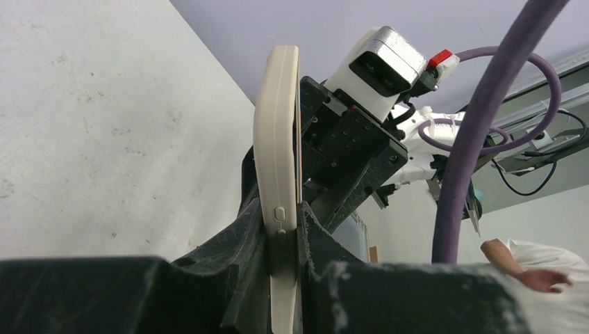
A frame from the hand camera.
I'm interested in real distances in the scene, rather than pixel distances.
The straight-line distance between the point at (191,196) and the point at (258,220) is 389 millimetres.
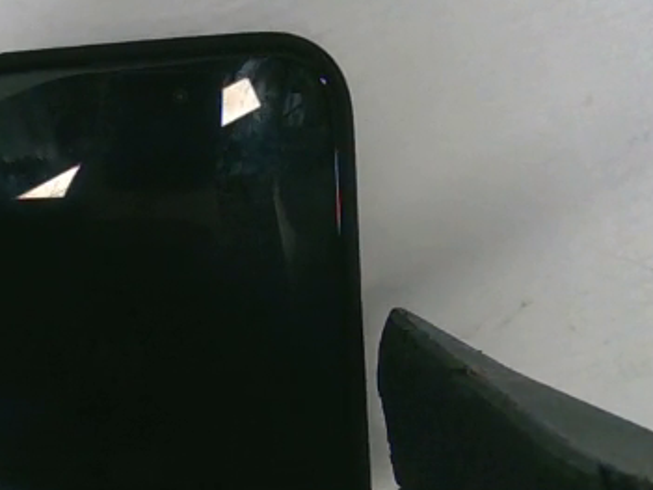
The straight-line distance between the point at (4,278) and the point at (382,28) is 84 millimetres.
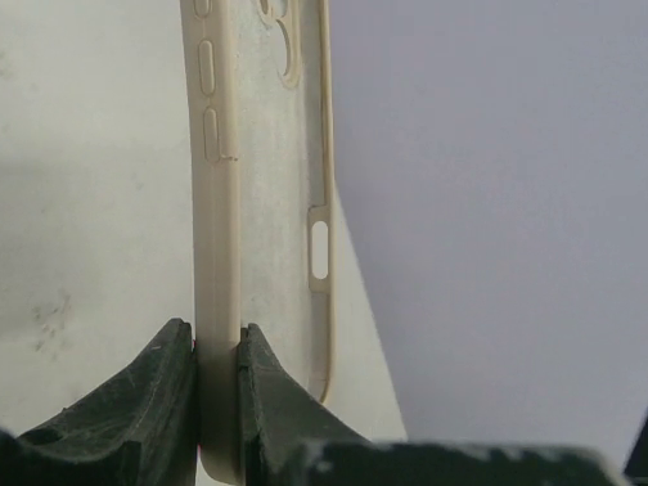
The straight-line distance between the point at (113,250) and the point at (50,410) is 106 millimetres.
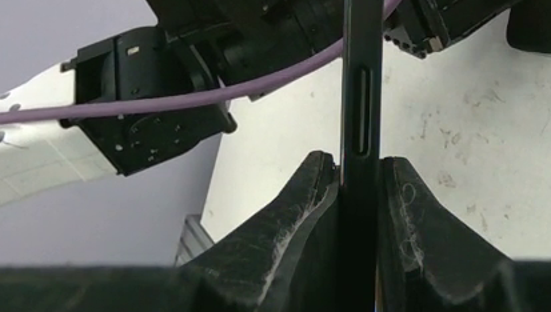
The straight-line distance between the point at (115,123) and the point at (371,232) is 261 millimetres.
